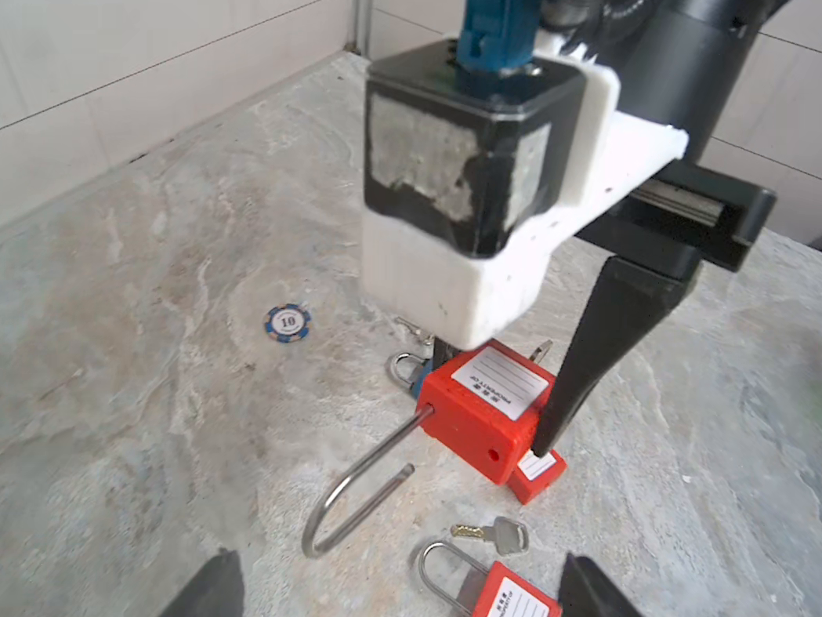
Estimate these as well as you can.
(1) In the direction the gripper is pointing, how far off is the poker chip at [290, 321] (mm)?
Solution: Around 338 mm to go.
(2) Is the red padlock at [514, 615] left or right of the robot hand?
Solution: The red padlock at [514, 615]? right.
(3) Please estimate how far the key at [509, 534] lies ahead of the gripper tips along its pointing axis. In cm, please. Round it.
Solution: The key at [509, 534] is 19 cm ahead.
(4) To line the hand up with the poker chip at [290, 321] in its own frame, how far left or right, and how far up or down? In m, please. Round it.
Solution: To center the poker chip at [290, 321] on the tool axis, the gripper moves 0.09 m to the left and 0.15 m down.
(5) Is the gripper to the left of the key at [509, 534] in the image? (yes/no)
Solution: Yes.
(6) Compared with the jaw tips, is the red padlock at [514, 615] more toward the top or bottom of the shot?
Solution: The red padlock at [514, 615] is nearer the bottom of the shot than the jaw tips.
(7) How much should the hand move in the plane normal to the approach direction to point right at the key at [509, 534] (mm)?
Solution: Aligning the claw with the key at [509, 534] in the gripper's own frame takes 81 mm to the right and 222 mm down.
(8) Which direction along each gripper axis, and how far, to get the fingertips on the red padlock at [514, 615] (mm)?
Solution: Move 72 mm to the right, 219 mm down and 132 mm forward.
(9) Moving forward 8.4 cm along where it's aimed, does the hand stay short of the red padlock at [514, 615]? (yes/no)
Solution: Yes.
